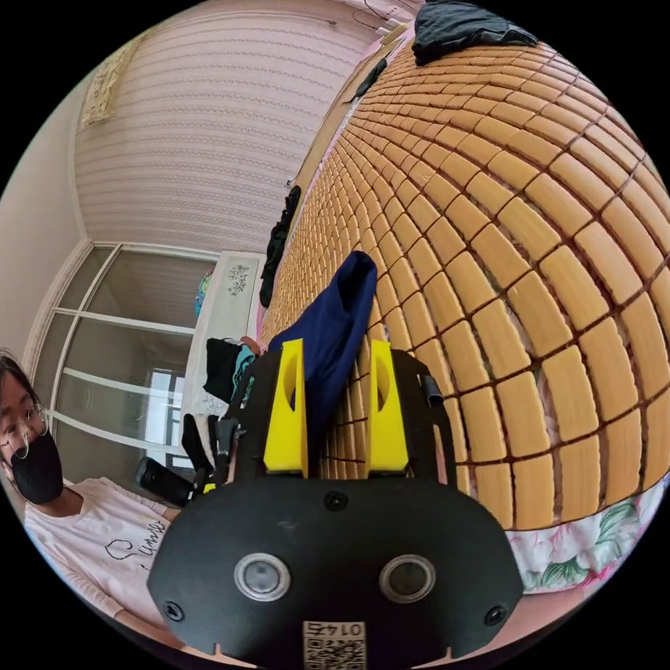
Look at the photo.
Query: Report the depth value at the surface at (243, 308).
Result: ~1.65 meters.
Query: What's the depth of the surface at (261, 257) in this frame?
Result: ~1.97 meters.
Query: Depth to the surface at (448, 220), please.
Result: ~0.13 meters.
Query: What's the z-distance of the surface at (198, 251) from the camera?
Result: ~1.80 meters.
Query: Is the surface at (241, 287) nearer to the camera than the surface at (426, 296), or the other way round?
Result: The surface at (426, 296).
